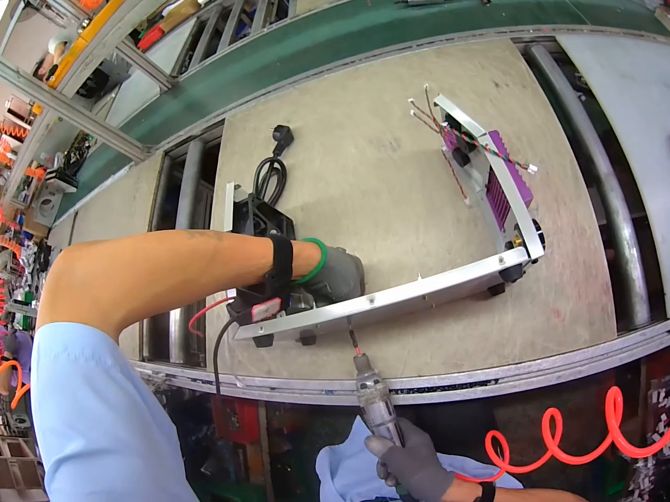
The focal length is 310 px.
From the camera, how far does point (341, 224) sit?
0.496 metres

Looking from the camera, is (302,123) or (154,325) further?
(154,325)

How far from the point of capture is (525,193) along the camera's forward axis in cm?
25.8

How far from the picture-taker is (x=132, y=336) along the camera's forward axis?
624 millimetres

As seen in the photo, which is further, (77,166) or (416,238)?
(77,166)

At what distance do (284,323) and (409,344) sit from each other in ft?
0.609

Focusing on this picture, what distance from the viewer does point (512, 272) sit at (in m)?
0.250

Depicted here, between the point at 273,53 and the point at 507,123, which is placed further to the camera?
the point at 273,53

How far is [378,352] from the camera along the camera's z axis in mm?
419

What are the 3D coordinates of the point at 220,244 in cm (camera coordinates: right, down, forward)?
(-9.8, -0.5, 25.3)

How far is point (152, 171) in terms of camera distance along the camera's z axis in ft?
2.584

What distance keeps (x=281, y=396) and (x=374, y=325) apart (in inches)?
7.79

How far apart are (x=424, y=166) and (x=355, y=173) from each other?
0.117 metres

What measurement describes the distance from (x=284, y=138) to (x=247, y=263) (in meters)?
0.361

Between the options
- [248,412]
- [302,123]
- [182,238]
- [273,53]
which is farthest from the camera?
[248,412]

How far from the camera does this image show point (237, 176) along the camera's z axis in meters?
0.611

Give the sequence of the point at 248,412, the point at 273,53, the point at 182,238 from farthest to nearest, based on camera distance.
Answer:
the point at 248,412 → the point at 273,53 → the point at 182,238

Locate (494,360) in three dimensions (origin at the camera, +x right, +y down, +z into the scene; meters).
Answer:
(0.213, 0.148, 0.356)

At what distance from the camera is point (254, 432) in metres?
0.848

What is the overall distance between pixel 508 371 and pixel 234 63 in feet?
3.376

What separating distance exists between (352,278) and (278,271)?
0.352 ft

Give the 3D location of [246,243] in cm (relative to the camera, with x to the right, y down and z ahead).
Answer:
(-8.1, -0.7, 27.5)

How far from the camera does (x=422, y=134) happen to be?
18.78 inches
